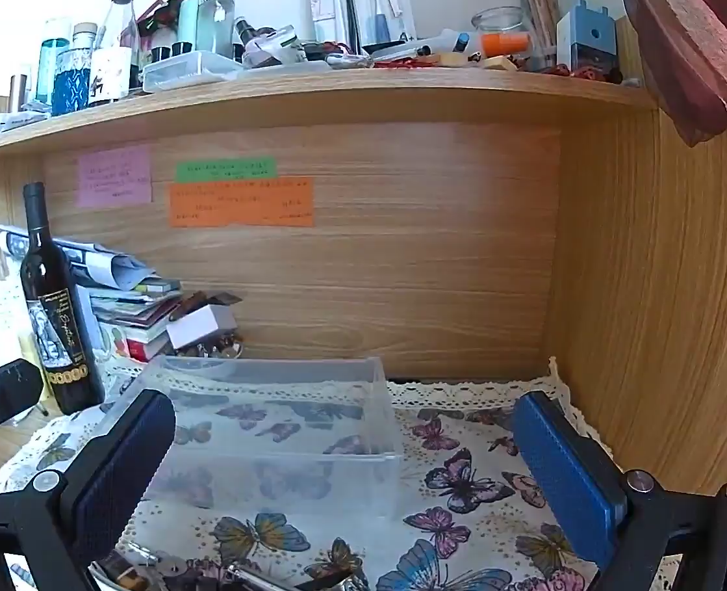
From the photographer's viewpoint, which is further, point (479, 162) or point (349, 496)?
point (479, 162)

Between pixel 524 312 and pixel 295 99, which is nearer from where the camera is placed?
pixel 295 99

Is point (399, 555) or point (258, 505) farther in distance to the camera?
point (258, 505)

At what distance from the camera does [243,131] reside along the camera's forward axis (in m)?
0.465

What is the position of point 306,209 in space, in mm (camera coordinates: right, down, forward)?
(-72, -108, 496)

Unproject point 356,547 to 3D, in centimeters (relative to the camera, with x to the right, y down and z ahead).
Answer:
(-0.3, 19.8, 27.1)

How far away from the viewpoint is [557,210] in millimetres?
466

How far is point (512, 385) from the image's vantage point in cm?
46.1

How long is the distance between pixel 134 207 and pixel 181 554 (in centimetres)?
46.5

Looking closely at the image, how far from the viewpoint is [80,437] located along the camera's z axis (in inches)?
13.93

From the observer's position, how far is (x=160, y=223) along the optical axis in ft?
1.681

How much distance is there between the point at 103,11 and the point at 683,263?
0.766 metres

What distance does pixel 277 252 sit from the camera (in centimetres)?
51.6

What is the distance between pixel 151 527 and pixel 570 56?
0.554 m

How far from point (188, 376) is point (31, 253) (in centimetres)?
24.7

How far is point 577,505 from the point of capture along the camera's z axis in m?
0.068

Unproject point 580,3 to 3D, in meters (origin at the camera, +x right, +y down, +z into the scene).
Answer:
(0.206, -0.266, 0.257)

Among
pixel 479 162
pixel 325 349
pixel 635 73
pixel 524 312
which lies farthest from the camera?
pixel 325 349

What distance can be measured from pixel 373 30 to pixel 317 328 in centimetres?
38.8

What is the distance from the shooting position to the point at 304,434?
41.1 centimetres

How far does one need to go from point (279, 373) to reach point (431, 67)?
1.143ft

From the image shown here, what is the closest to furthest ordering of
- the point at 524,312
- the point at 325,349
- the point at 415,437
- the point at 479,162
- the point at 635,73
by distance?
1. the point at 635,73
2. the point at 415,437
3. the point at 479,162
4. the point at 524,312
5. the point at 325,349

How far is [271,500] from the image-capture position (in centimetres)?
29.3
